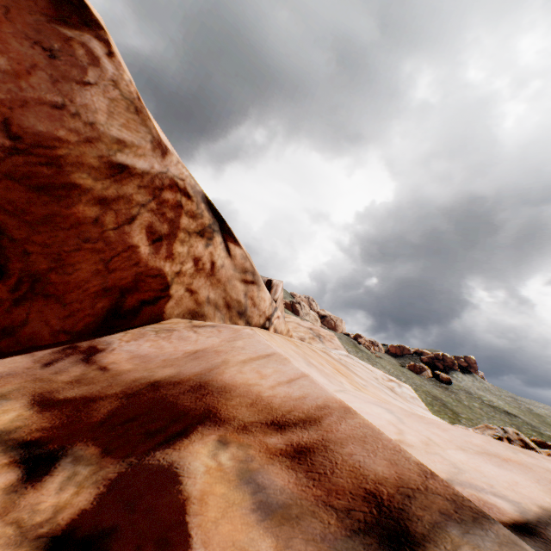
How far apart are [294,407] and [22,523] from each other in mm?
1942

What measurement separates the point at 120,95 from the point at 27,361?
5.75 m

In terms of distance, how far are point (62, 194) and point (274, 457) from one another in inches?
233

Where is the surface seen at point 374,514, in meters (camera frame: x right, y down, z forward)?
(0.55, 1.33, 1.53)

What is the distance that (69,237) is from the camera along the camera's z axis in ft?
17.7

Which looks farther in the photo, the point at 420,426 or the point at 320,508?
the point at 420,426

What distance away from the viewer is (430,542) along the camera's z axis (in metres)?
1.37

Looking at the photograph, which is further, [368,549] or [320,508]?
[320,508]

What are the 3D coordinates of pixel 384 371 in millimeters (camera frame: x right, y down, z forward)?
(30983, 27309, 78375)

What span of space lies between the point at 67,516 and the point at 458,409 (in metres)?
85.8

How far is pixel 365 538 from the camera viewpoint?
4.61 ft

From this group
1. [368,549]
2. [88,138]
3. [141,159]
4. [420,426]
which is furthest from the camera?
[141,159]

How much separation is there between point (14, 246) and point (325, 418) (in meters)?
6.03

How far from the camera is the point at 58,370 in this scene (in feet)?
14.0

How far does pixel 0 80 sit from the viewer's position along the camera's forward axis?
5.01m

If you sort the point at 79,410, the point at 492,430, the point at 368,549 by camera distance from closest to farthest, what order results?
the point at 368,549
the point at 79,410
the point at 492,430

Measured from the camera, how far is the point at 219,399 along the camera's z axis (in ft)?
9.29

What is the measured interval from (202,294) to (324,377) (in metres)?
3.65

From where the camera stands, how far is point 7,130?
4.82m

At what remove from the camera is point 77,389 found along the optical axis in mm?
3559

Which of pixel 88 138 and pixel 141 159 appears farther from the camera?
pixel 141 159

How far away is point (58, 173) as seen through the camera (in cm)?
520

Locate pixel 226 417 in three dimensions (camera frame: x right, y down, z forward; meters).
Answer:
(-0.44, 1.29, 2.51)
